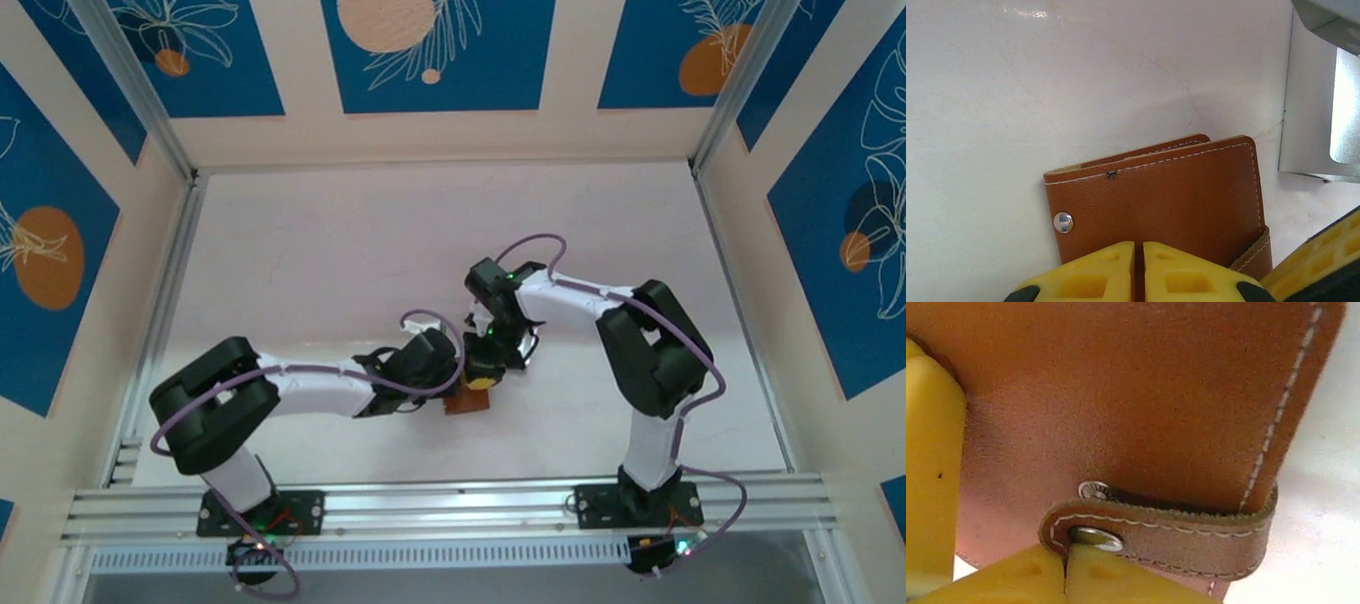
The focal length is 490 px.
how far is the closing strap at (1163, 529) off the gripper line vertically in the hand cam
Round it. Answer in a sentence.

From the hand camera's perspective, the closing strap at (1163, 529) is offset from the gripper centerline by 2 centimeters up.

gripper to the closing strap at (1163, 529): go left or go right? Answer in a sentence.

To center on the closing strap at (1163, 529), the arm must translate right.

